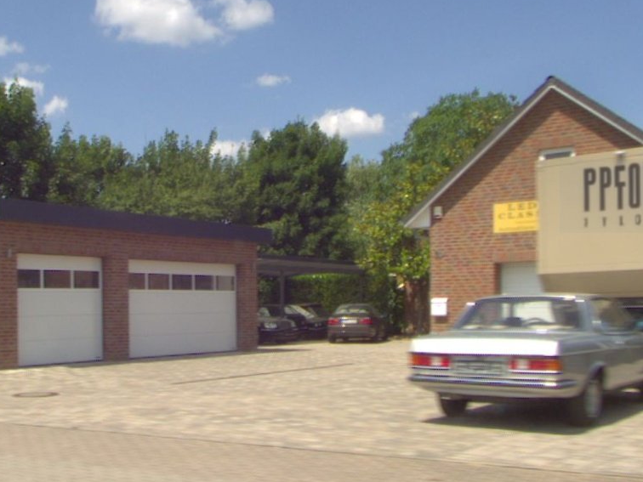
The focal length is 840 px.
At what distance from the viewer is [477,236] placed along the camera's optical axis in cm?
2257

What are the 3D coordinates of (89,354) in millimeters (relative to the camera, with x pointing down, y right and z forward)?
(2527, -5369, 18720)

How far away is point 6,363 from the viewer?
53.4 ft

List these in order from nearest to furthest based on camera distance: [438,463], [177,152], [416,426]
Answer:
[438,463] < [416,426] < [177,152]

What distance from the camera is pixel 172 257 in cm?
2082

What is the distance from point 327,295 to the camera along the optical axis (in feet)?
121

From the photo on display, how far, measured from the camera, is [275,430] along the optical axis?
29.0 feet

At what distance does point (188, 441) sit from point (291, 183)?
34891 mm

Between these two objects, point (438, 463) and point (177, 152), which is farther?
point (177, 152)

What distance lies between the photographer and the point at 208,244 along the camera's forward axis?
22.1 m

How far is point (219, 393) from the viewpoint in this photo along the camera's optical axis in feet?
42.1

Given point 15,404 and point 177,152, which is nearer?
point 15,404

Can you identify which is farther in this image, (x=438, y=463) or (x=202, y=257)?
(x=202, y=257)

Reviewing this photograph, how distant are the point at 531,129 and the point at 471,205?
222 centimetres

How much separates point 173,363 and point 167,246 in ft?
10.4

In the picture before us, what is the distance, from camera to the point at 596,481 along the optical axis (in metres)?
6.54

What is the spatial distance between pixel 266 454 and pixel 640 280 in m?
7.53

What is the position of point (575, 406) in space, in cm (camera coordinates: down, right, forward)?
(167, 257, 915)

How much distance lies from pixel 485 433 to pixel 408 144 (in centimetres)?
6797

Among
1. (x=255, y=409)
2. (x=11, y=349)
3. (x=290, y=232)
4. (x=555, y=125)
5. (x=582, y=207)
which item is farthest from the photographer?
(x=290, y=232)

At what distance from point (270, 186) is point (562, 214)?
1211 inches

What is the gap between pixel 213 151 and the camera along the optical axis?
38628 mm

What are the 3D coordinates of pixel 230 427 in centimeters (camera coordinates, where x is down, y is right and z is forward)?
(194, -99, 891)
